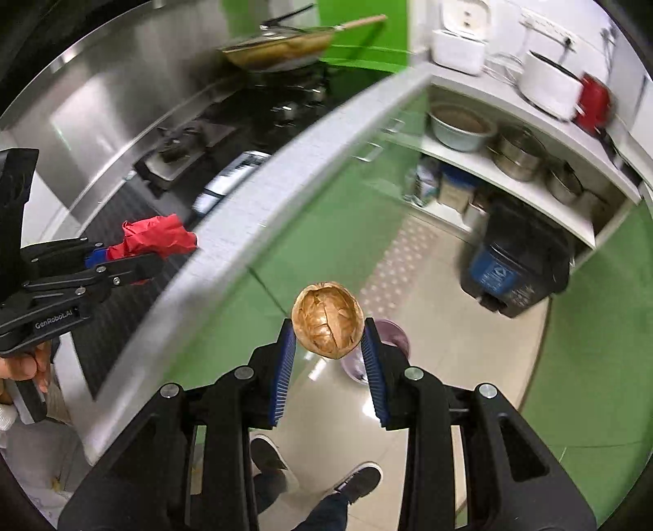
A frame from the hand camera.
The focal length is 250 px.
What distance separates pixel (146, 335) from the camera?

258 mm

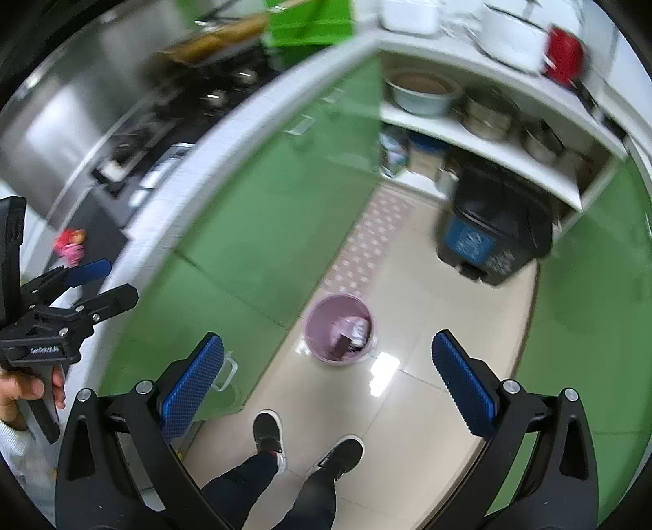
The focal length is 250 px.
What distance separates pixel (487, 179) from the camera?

737 mm

